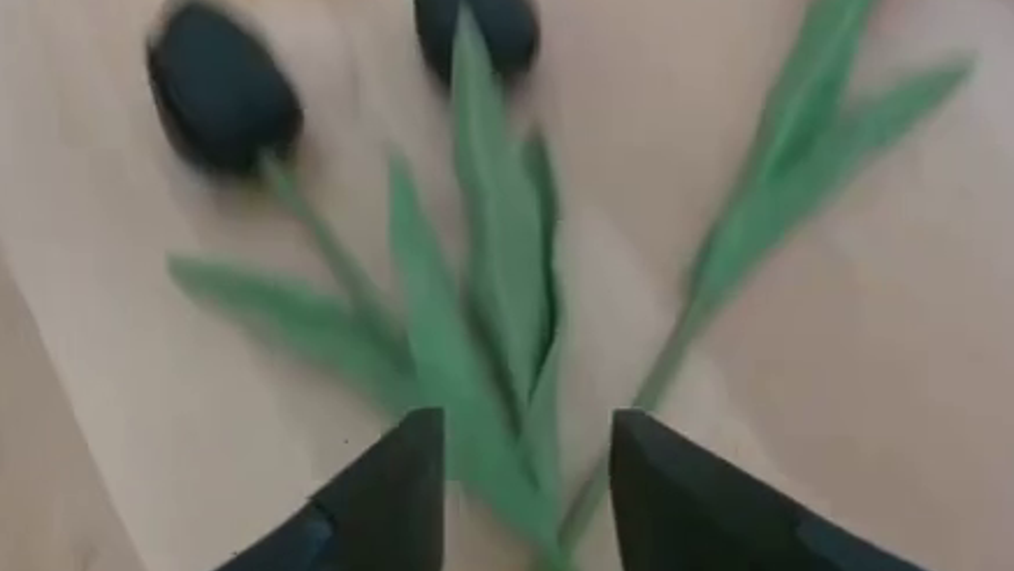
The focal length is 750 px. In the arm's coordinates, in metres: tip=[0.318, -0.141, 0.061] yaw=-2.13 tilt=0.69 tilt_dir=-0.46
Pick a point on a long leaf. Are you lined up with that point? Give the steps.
Long leaf: pixel (298, 316)
Spot straight below the gripper: (533, 477)
Offset right in the image ≈ -0.057 m
Offset up in the image ≈ 0.041 m
Image right, in the arm's axes = (cos(yaw), sin(yaw)) = (cos(-2.13), sin(-2.13)) = (-0.531, -0.848)
Image up, in the arm's axes = (-sin(yaw), cos(yaw)) = (0.848, -0.531)
Move = offset right × image right + offset up × image up = -0.057 × (-0.531, -0.848) + 0.041 × (0.848, -0.531) = (0.065, 0.027) m
Goal = tip + move = (0.318, -0.141) + (0.065, 0.027) = (0.383, -0.114) m
Length of the move = √(0.065² + 0.027²) = 0.070 m
Lined up (within 0.02 m)? 0.070 ≥ 0.02, so no
